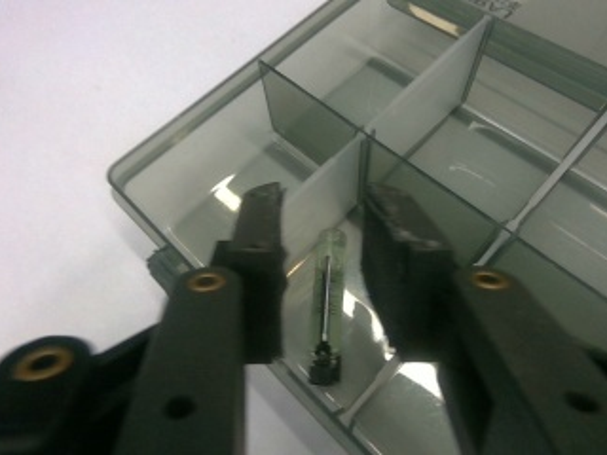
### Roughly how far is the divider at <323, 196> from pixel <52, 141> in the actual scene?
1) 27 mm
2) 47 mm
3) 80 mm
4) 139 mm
4)

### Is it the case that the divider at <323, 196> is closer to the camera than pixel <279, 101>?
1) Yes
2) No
1)

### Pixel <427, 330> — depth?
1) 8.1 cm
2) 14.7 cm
1)

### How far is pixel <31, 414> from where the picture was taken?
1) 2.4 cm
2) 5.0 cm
2)

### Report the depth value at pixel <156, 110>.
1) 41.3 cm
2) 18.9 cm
2)

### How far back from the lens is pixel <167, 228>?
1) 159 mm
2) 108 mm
1)

